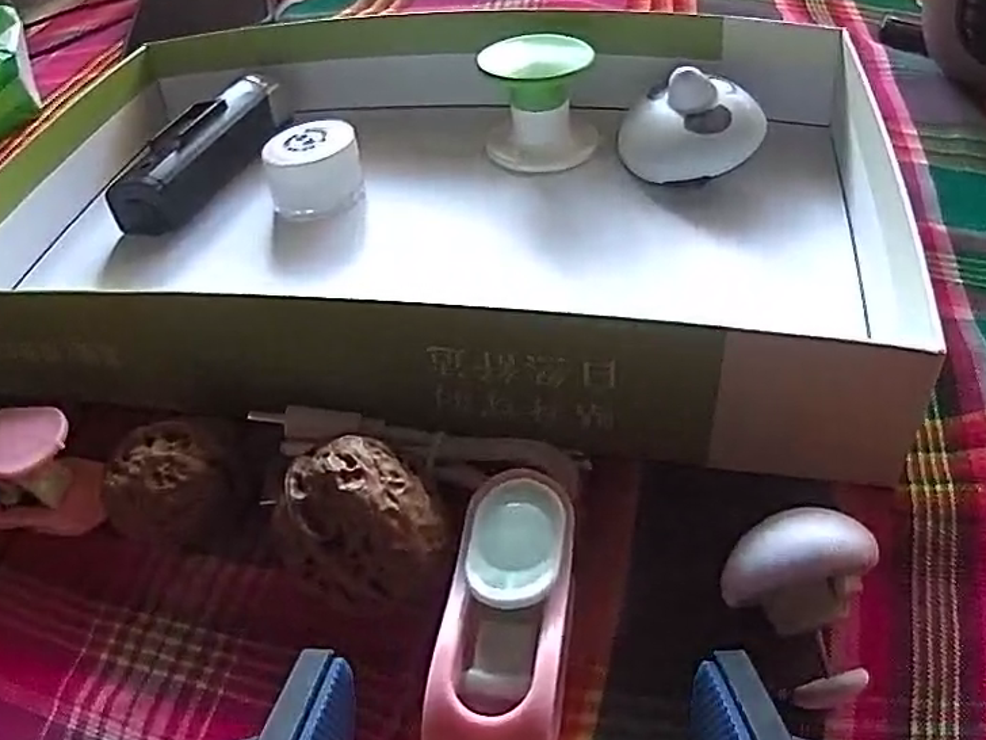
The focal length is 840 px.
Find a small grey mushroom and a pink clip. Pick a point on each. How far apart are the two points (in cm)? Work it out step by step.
Small grey mushroom: pixel (803, 564), depth ≈ 11.7 cm
Pink clip: pixel (495, 691), depth ≈ 11.2 cm
Offset in the image plane ≈ 4.8 cm
Depth offset = 11.7 - 11.2 = 0.5 cm
Distance = sqrt(offset in the image plane^2 + depth offset^2) = sqrt(4.8^2 + 0.5^2) = 4.8 cm
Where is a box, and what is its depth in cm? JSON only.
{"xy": [336, 312], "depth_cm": 14.2}
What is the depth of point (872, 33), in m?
0.298
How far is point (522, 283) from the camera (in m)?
0.195
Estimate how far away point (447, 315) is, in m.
0.137
